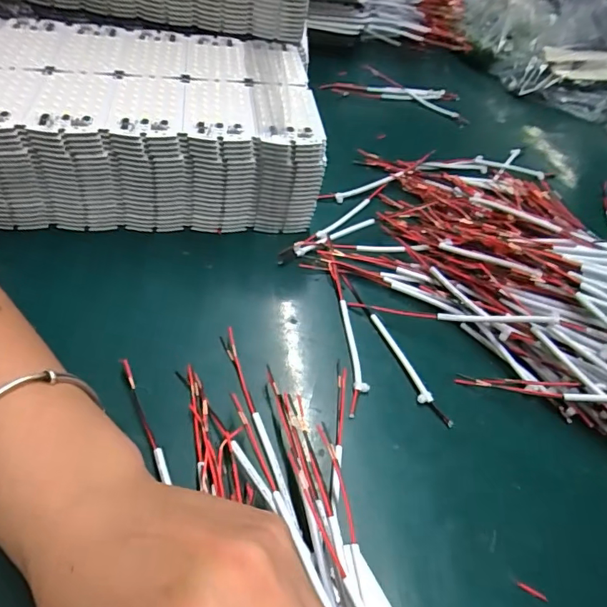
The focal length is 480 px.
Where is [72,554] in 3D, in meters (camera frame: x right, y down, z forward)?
(-0.077, 0.083, 0.160)

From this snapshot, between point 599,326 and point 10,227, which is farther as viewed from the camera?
point 10,227

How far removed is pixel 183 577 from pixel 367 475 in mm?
142

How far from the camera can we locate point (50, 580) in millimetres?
160

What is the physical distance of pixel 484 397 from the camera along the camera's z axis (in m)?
0.308

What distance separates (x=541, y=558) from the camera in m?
0.248

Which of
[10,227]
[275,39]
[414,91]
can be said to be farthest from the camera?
[414,91]

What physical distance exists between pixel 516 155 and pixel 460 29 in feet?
0.908

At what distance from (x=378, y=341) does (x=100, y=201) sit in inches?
8.93

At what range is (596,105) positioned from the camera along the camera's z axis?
0.588 m

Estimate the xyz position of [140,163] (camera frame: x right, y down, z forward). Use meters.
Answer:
(-0.114, -0.097, 0.337)

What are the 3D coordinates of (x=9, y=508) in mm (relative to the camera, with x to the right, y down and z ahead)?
(-111, 77, 181)

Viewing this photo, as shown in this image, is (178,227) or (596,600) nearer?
(596,600)

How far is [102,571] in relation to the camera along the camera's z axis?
0.153 metres

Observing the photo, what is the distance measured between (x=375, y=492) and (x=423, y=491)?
2.7 centimetres

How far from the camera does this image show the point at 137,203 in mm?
364

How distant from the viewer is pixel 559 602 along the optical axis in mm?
234

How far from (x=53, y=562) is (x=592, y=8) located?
2.966 ft

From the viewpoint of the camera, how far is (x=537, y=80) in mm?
614

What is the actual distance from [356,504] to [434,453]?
5.8cm

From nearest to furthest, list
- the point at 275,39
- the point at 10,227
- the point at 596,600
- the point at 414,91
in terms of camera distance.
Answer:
the point at 596,600 < the point at 10,227 < the point at 275,39 < the point at 414,91

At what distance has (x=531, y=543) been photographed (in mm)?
253

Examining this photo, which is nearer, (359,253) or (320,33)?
(359,253)
